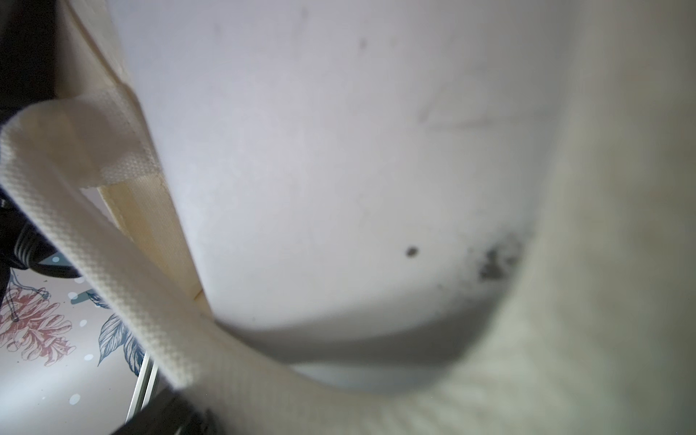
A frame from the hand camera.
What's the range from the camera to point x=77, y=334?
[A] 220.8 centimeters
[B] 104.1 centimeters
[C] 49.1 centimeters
[C] 49.1 centimeters
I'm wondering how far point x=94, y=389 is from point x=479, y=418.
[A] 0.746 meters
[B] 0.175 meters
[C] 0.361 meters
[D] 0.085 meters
[A] 0.746 meters
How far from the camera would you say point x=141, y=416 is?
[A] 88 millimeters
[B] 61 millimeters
[B] 61 millimeters
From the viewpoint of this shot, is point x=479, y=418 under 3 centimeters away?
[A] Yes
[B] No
[B] No
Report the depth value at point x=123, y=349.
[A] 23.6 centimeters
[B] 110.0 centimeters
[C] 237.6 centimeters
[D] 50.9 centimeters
[D] 50.9 centimeters
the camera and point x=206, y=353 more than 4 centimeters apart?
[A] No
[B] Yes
[B] Yes
